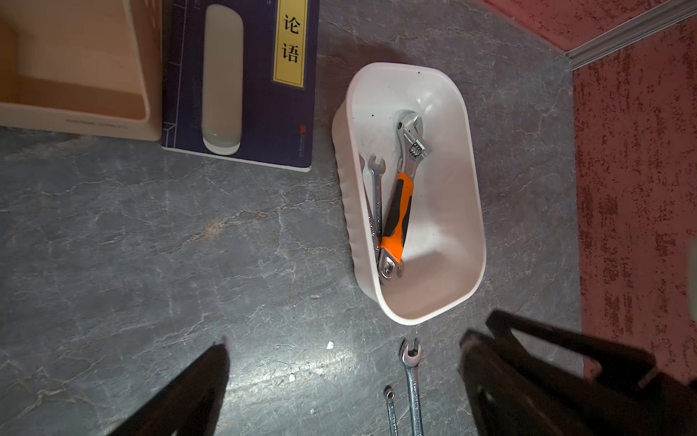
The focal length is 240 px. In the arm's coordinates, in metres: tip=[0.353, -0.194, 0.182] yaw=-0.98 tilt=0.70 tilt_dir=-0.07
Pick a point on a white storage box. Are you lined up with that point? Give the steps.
White storage box: at (444, 256)
Going straight down, the gripper lands at: (268, 280)
Offset right in the picture ≈ 0.234 m
Offset up in the picture ≈ 0.013 m
Picture right, in the arm's axes = (cos(yaw), sin(yaw)) = (cos(-0.98), sin(-0.98)) = (0.557, -0.830)
Picture up, in the arm's axes = (-sin(yaw), cos(yaw)) = (0.830, 0.557)
Move = offset right × picture right + offset up × picture up = 0.234 × (0.557, -0.830) + 0.013 × (0.830, 0.557) = (0.141, -0.187) m
Goal = tip + move = (0.353, -0.194) + (0.141, -0.187) = (0.494, -0.381) m
Distance to move = √(0.141² + (-0.187)²) = 0.234 m
Lined up (within 0.02 m)? 0.234 ≥ 0.02, so no
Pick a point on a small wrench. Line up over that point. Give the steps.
Small wrench: at (388, 389)
Going straight down, the gripper lands at: (268, 280)
Offset right in the picture ≈ 0.147 m
Offset up in the picture ≈ -0.138 m
Picture right, in the arm's axes = (cos(yaw), sin(yaw)) = (cos(-0.98), sin(-0.98)) = (0.557, -0.830)
Picture up, in the arm's axes = (-sin(yaw), cos(yaw)) = (0.830, 0.557)
Move = offset right × picture right + offset up × picture up = 0.147 × (0.557, -0.830) + (-0.138) × (0.830, 0.557) = (-0.033, -0.199) m
Goal = tip + move = (0.353, -0.194) + (-0.033, -0.199) = (0.320, -0.393) m
Distance to move = √((-0.033)² + (-0.199)²) = 0.202 m
Lined up before the move (within 0.02 m)? 0.202 ≥ 0.02, so no
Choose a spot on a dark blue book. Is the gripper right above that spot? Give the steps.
Dark blue book: at (279, 23)
Going straight down, the gripper lands at: (268, 280)
Offset right in the picture ≈ 0.005 m
Offset up in the picture ≈ 0.246 m
Picture right, in the arm's axes = (cos(yaw), sin(yaw)) = (cos(-0.98), sin(-0.98)) = (0.557, -0.830)
Picture up, in the arm's axes = (-sin(yaw), cos(yaw)) = (0.830, 0.557)
Move = offset right × picture right + offset up × picture up = 0.005 × (0.557, -0.830) + 0.246 × (0.830, 0.557) = (0.207, 0.133) m
Goal = tip + move = (0.353, -0.194) + (0.207, 0.133) = (0.560, -0.061) m
Distance to move = √(0.207² + 0.133²) = 0.246 m
Lined up (within 0.02 m)? 0.246 ≥ 0.02, so no
